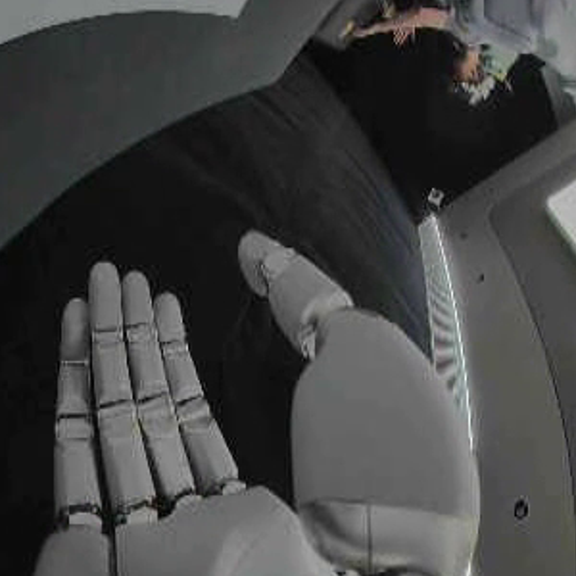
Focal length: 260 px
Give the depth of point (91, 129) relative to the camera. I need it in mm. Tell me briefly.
Roughly 186mm from the viewpoint.
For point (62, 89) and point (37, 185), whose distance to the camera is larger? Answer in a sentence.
Point (37, 185) is farther.
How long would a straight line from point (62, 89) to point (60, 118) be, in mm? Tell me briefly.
24mm or so.
